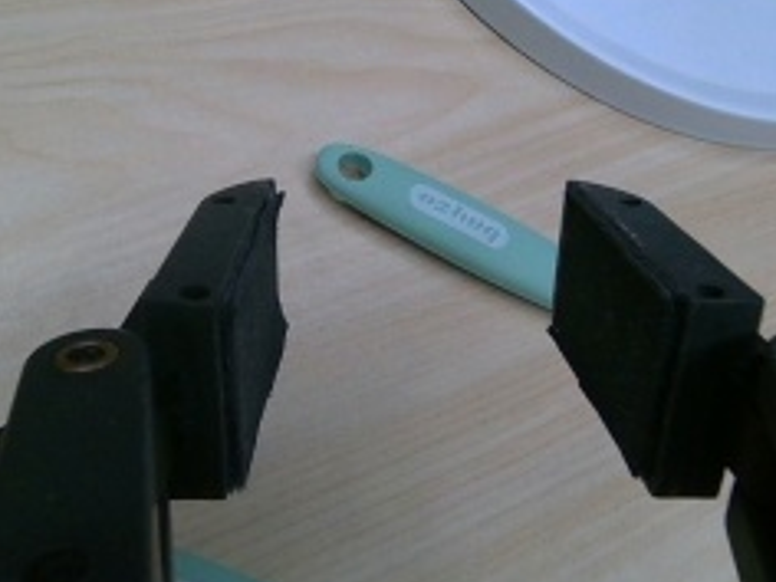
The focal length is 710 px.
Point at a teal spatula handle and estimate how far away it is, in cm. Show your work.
Location: (445, 218)
Endpoints: (427, 246), (456, 188)
Size in pixels = sqrt((456 - 427)^2 + (246 - 188)^2) = 65 px
Physical size: about 1.5 cm
Depth = focal length * physical size / size in pixels = 710 * 1.5 / 65 = 16.4 cm
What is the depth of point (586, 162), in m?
0.189
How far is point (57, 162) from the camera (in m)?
0.149
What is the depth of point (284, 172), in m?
0.163
